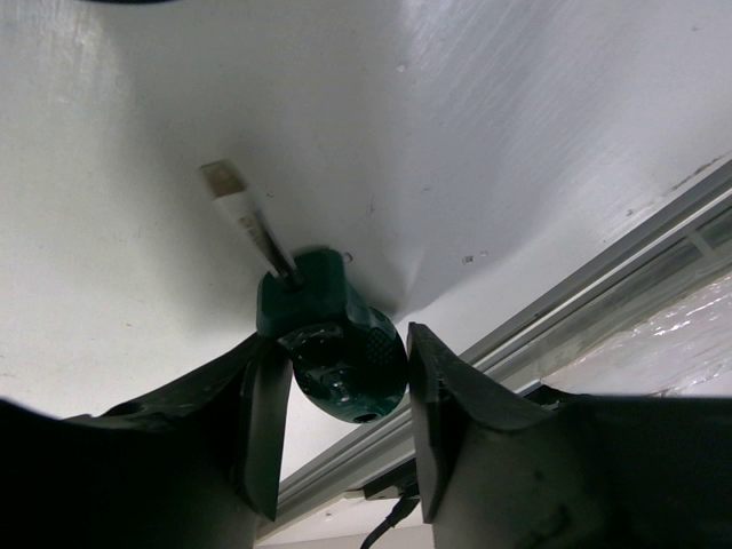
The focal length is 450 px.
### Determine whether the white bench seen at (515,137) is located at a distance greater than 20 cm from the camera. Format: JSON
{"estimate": false}

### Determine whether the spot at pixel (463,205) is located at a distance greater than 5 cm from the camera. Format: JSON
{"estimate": true}

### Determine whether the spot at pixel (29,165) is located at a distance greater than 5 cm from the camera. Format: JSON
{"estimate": true}

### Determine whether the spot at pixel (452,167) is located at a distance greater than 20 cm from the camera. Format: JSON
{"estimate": false}

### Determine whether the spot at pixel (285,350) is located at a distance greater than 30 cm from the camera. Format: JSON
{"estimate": false}

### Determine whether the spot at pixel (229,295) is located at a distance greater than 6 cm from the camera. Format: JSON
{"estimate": true}

